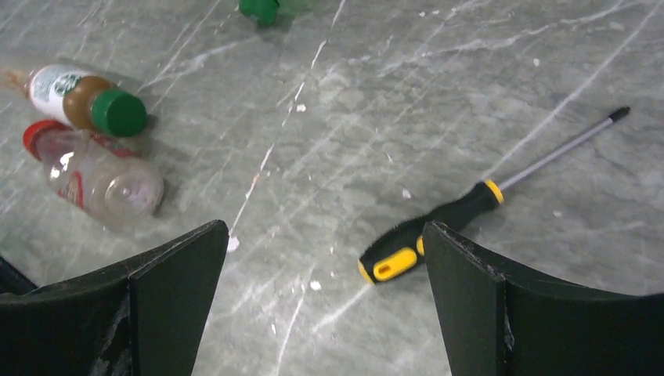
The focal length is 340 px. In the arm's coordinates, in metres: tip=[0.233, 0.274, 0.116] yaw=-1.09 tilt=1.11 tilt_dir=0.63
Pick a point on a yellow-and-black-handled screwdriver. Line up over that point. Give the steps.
Yellow-and-black-handled screwdriver: pixel (395, 254)
Going straight down, the gripper lands at: (373, 242)
Error right in the picture ≈ 0.019 m
Error up in the picture ≈ -0.010 m
Picture right, in the arm's axes = (cos(yaw), sin(yaw)) = (cos(-1.09), sin(-1.09)) = (0.462, -0.887)
Picture up, in the arm's axes = (-sin(yaw), cos(yaw)) = (0.887, 0.462)
Move = error right · picture right + error up · picture up = 0.019 · (0.462, -0.887) + (-0.010) · (0.887, 0.462) = (0.000, -0.021) m
New position = tip + move = (0.233, 0.274) + (0.000, -0.021) = (0.233, 0.253) m
Distance to move = √(0.000² + (-0.021)²) = 0.021 m
Lined up to begin with (within 0.02 m)? 0.021 ≥ 0.02, so no
